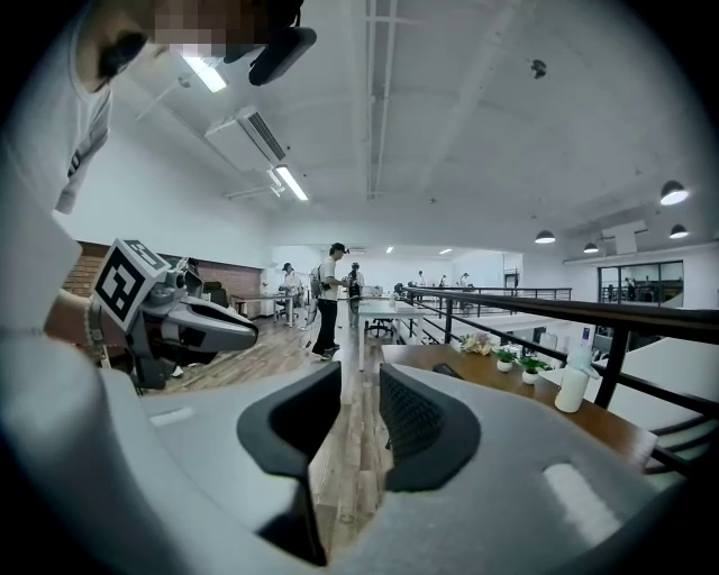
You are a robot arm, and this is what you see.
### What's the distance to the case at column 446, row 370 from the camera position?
50 centimetres

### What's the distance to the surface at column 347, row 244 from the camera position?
418 centimetres

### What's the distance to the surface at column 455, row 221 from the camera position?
383 centimetres

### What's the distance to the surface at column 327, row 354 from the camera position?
229 centimetres

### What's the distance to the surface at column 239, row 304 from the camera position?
276 centimetres

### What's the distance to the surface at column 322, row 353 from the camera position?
230 centimetres

